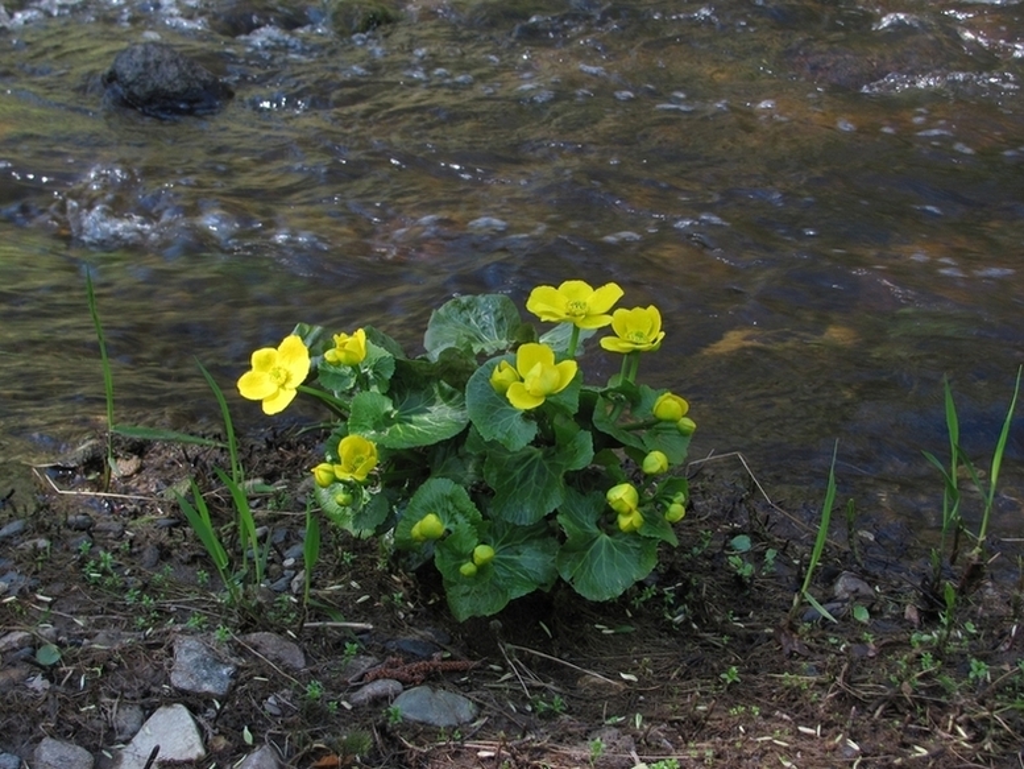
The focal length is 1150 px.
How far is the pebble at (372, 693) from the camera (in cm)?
207.8
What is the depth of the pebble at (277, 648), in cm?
215.6
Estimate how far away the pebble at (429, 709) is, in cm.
205.5
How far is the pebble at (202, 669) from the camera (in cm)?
206.1
